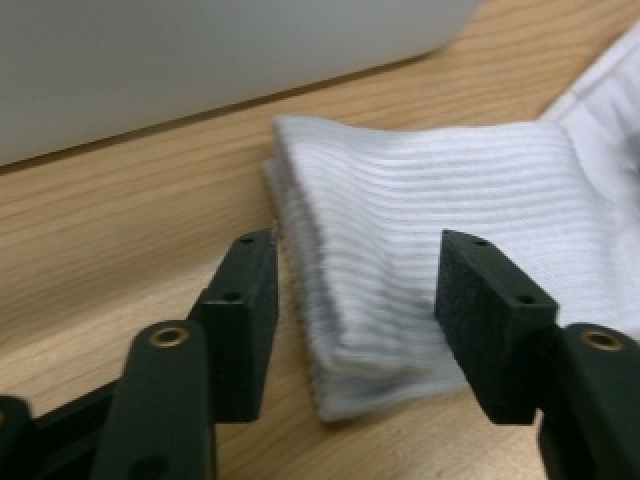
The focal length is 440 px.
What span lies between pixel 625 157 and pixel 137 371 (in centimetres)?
26.5

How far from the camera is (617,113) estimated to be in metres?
0.242

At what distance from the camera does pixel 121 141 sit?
0.549 feet

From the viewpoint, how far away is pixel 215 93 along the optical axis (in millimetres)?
168

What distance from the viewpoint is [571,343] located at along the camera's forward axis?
0.069m

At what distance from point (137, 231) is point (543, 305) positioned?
0.132 meters

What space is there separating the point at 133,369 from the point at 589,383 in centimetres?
6.5

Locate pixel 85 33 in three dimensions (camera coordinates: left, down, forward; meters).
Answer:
(0.068, -0.060, 0.124)

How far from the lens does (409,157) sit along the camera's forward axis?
179mm

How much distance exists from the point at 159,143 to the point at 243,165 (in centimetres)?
3.4

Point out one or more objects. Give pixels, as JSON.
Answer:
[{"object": "ribbed cuff", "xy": [415, 229]}]

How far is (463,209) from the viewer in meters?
0.178

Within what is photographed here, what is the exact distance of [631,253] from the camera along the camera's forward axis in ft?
0.655

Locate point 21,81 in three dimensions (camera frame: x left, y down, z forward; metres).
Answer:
(0.087, -0.046, 0.125)

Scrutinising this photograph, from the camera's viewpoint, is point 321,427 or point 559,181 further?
point 559,181

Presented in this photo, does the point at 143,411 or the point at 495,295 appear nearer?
the point at 143,411

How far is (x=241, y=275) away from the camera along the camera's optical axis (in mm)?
85

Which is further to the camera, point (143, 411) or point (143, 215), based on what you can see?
point (143, 215)
